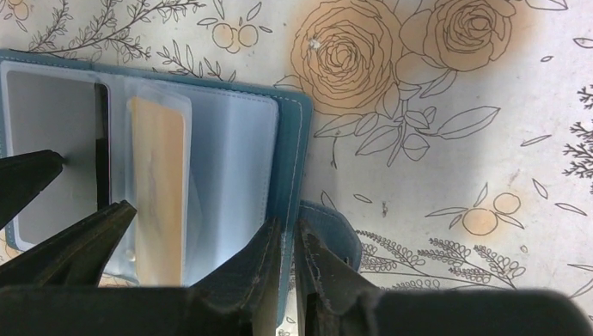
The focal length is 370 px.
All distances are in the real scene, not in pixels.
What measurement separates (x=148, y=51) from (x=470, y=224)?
145mm

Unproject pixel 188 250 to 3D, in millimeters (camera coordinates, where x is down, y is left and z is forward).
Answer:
(37, 48, 164)

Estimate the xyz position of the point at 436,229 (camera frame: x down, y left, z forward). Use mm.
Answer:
(23, -53, 140)

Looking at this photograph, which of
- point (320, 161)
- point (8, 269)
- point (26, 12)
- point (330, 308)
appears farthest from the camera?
point (26, 12)

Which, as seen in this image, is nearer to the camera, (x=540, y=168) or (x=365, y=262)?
(x=540, y=168)

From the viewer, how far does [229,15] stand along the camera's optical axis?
0.144 meters

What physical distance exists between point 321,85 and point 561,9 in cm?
7.8

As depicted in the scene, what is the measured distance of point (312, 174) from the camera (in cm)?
14.8

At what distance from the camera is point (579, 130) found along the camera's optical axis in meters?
0.121

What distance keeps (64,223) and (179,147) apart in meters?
0.090

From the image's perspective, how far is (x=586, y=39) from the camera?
0.116m

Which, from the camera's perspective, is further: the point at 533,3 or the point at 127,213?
the point at 127,213

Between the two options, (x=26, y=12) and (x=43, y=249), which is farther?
(x=26, y=12)

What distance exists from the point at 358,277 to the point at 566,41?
3.91 inches

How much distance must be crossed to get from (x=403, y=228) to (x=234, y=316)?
0.099 metres

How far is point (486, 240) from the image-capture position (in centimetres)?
13.6

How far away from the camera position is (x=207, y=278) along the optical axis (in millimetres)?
86

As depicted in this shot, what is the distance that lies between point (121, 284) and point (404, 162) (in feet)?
0.503

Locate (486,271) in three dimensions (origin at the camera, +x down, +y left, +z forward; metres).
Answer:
(0.039, -0.071, 0.139)

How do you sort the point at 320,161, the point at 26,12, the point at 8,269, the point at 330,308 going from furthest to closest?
1. the point at 26,12
2. the point at 320,161
3. the point at 8,269
4. the point at 330,308

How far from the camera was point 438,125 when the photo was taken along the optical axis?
0.132 metres

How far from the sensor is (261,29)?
0.464 ft

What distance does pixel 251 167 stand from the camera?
148 mm
